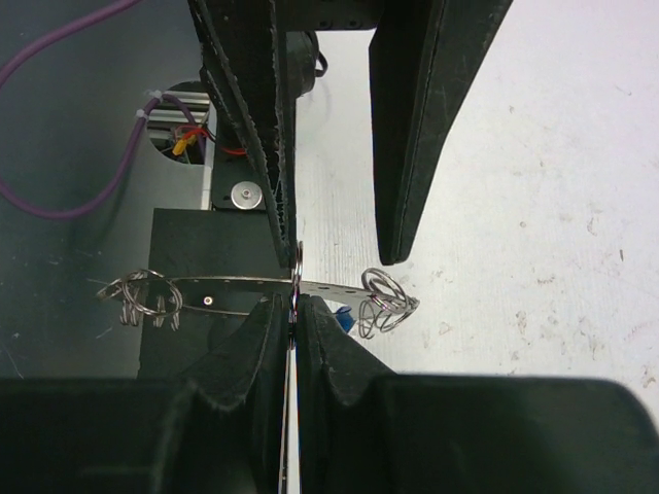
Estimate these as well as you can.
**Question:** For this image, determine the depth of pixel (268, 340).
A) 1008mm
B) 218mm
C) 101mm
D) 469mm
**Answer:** C

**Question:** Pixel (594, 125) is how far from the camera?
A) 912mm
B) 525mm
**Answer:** B

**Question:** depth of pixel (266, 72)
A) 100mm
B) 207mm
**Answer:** A

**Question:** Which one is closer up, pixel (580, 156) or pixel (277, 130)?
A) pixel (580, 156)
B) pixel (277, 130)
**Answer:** B

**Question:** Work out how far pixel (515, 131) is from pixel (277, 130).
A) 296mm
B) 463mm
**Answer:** B

